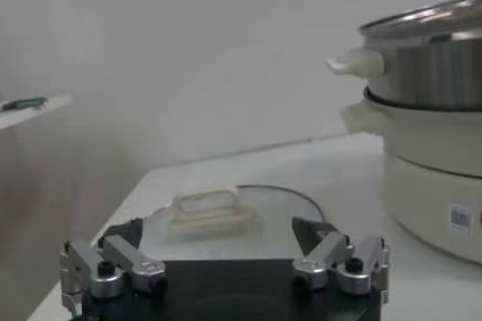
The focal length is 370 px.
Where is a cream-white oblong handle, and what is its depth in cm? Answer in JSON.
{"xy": [360, 64], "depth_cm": 36.1}
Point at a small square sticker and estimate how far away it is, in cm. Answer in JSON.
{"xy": [459, 217], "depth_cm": 32.1}
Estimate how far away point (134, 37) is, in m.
0.78
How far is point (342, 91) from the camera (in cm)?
73.5
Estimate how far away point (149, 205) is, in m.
0.65
